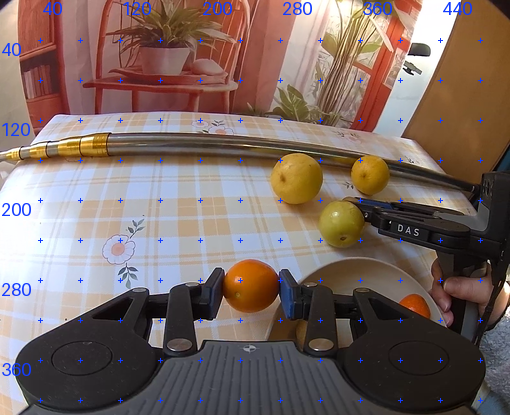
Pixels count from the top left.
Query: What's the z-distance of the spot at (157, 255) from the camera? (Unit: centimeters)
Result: 19.3 centimeters
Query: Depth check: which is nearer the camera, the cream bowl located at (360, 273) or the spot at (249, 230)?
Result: The cream bowl located at (360, 273)
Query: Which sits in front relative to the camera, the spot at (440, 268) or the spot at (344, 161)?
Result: The spot at (440, 268)
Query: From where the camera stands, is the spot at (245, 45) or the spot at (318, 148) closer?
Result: The spot at (318, 148)
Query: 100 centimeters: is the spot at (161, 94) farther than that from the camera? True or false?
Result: False
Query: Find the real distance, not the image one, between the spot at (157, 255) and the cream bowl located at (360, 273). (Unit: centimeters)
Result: 18.4 centimeters
